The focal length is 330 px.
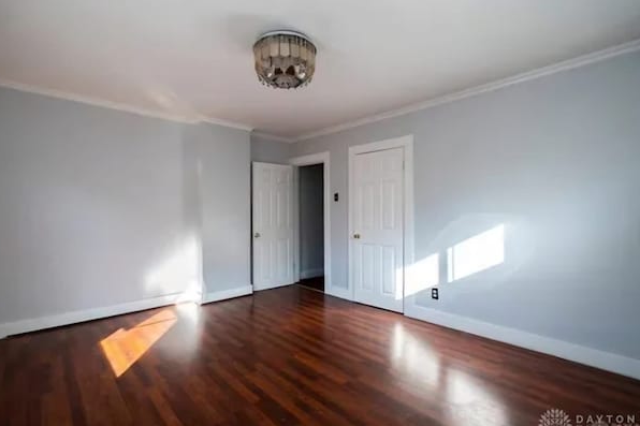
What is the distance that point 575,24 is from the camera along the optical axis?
2.22 metres

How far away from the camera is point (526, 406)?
2.13 meters

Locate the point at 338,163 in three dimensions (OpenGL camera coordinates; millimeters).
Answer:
(271, 724, -4782)

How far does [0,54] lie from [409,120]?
3.89 meters

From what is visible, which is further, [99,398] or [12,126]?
[12,126]

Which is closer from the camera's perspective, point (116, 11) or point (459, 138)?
point (116, 11)

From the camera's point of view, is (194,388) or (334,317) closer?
(194,388)

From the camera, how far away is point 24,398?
7.09 ft

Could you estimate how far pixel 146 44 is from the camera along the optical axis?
2.40 meters

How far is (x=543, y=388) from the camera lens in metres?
2.34

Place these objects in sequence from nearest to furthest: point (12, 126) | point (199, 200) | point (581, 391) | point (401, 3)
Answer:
point (401, 3) < point (581, 391) < point (12, 126) < point (199, 200)

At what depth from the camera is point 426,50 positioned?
2.57 m

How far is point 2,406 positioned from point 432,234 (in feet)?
12.5

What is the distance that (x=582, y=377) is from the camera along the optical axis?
2520 millimetres

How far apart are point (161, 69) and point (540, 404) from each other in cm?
381

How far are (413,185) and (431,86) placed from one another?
111 cm

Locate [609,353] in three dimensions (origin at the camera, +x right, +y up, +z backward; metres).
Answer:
(2.26, -1.10, -2.62)

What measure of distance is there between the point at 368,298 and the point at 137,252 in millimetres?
2999

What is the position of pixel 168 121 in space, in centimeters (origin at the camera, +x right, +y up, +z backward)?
(-201, 121, -428)

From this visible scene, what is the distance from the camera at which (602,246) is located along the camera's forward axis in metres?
2.64

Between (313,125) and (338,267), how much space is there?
83.2 inches

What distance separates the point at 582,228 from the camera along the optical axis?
2.73 m

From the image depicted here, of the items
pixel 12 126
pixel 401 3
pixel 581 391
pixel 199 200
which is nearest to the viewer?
pixel 401 3
